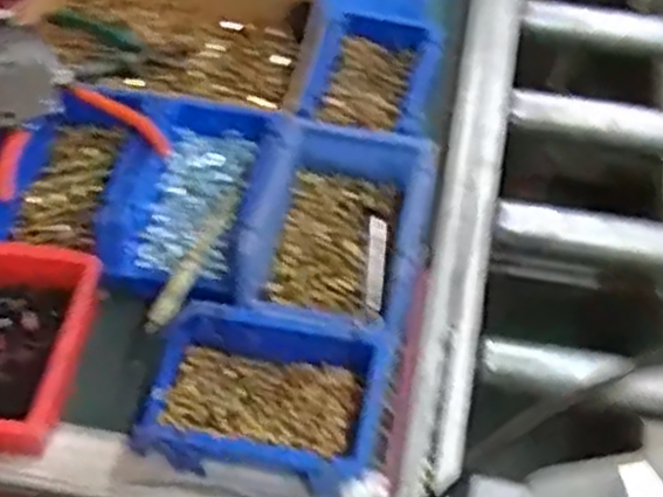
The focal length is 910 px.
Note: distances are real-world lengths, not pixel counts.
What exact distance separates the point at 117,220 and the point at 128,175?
5.0 centimetres

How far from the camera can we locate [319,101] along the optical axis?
2.540ft

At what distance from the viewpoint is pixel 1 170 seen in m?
0.723

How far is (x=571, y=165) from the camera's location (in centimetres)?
128.5

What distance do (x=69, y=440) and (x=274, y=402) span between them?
143 mm

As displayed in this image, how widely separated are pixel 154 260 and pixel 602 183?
801mm

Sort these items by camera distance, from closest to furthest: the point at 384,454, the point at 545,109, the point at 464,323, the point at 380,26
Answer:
the point at 384,454 < the point at 464,323 < the point at 380,26 < the point at 545,109

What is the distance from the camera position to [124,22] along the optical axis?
0.879 m

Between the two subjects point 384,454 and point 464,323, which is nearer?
point 384,454

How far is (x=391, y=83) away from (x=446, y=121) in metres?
0.077

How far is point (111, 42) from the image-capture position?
0.870 metres

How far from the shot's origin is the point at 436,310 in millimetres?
738

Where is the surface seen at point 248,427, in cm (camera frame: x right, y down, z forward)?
(-5.6, 12.2, 63.0)

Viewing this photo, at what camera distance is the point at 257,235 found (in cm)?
67.8

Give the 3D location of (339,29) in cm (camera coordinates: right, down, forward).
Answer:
(0.7, -19.8, 81.8)

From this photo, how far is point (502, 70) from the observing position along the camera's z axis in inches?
36.04

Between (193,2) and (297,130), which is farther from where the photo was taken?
(193,2)

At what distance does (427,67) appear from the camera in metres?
0.789

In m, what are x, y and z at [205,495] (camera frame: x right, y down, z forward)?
(-0.086, 0.170, 0.643)

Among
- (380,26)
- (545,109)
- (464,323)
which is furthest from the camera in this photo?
(545,109)

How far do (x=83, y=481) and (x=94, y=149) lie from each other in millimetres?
280

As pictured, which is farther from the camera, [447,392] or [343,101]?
[343,101]

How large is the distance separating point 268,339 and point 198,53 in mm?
334
